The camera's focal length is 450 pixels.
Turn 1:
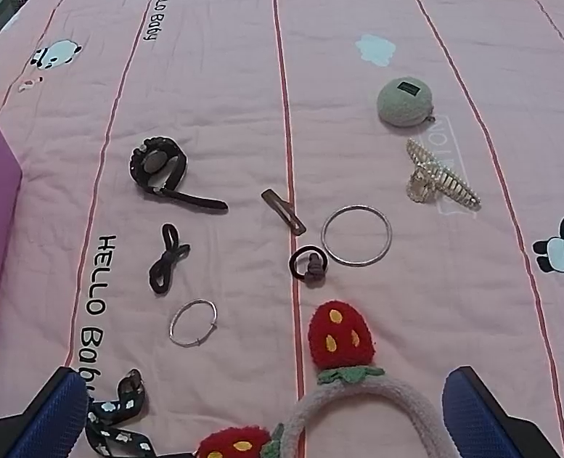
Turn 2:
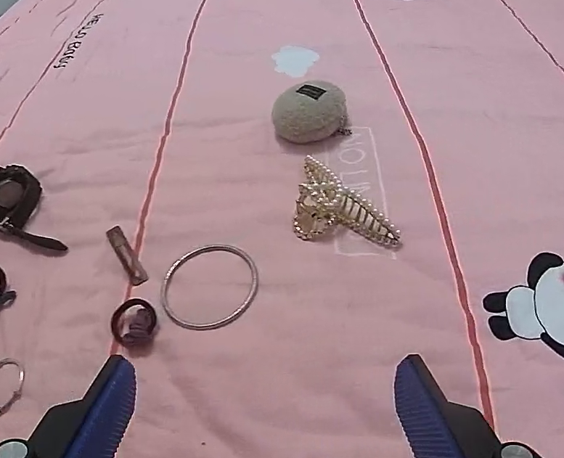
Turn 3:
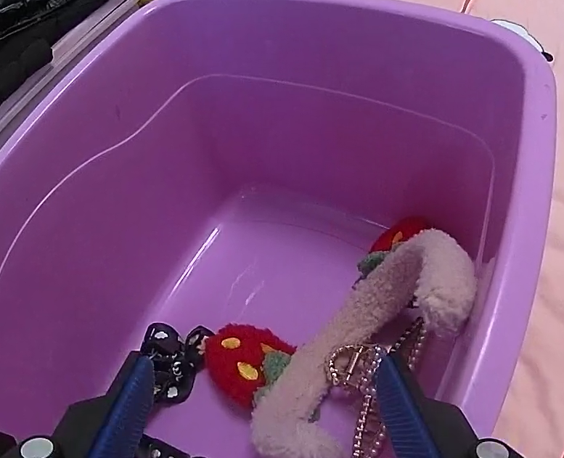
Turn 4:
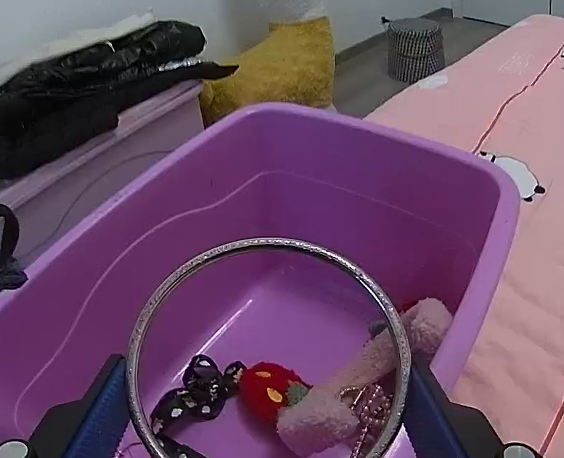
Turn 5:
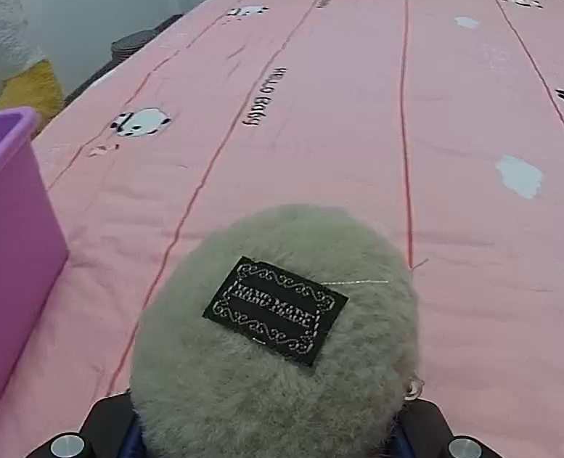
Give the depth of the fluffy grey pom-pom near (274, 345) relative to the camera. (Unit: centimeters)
9.4 centimetres
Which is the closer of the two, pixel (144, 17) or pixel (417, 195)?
pixel (417, 195)
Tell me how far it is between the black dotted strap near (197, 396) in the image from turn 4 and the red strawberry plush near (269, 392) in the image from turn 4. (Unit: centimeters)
7.0 centimetres
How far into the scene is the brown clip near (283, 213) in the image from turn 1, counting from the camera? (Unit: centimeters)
48.7 centimetres
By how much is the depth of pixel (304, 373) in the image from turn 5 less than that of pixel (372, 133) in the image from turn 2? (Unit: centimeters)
32.2 centimetres
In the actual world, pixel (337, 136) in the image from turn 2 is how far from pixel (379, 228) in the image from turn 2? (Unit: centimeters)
12.0 centimetres
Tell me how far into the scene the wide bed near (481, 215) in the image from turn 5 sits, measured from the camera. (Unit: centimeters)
44.3 centimetres
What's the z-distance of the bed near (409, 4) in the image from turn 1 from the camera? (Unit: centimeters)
68.3 centimetres
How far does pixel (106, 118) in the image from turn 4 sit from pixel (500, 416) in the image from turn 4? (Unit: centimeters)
93.7 centimetres
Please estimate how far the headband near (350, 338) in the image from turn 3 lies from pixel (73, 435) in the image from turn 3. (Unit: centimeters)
22.2 centimetres
